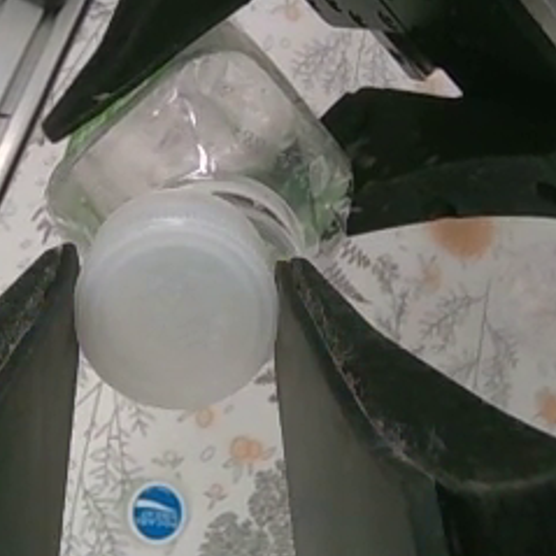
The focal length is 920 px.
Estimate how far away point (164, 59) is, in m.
0.22
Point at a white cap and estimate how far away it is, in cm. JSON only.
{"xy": [175, 291], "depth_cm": 14.1}
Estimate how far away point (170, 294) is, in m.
0.14
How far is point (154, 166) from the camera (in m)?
0.18
